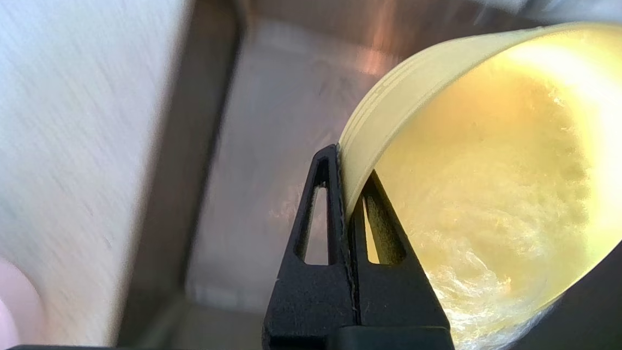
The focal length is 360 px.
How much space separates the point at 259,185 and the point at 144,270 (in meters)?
0.209

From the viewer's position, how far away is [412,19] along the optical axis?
0.350 metres

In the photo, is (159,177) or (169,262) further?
(169,262)

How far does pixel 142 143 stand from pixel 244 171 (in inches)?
8.77

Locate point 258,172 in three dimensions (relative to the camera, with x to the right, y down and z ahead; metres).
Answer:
(-0.070, -0.003, 0.474)

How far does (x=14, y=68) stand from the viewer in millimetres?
241

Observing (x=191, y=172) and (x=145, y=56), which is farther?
(x=191, y=172)

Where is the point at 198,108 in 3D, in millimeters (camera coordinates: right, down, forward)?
(-110, -65, 342)

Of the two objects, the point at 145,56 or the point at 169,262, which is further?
the point at 169,262

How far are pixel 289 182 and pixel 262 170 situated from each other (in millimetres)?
39

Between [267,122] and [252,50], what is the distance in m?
0.093

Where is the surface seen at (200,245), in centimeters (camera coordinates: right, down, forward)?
(-14.8, 9.4, 47.1)

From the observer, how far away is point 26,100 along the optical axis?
242mm

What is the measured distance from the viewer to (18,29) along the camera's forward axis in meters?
0.241

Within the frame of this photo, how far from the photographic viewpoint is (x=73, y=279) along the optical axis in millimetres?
251

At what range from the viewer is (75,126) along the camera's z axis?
0.806 feet

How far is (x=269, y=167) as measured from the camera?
0.475 metres

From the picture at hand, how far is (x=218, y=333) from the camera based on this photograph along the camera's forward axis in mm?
430

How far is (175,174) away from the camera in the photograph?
31.8 cm

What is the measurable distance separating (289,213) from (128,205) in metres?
0.257

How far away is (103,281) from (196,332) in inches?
7.92
